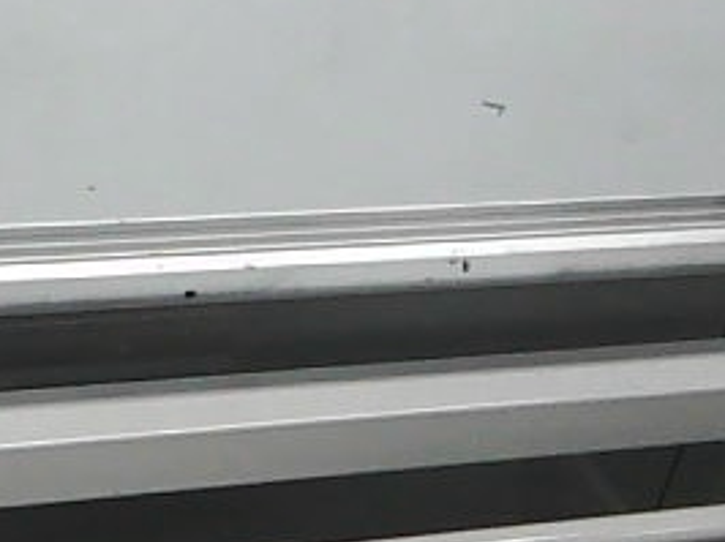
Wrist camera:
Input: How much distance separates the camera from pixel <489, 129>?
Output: About 0.291 meters
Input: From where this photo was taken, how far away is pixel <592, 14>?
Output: About 0.283 meters
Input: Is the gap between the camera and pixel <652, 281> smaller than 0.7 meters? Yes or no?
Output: Yes
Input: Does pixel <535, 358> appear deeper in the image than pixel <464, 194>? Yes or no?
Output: Yes
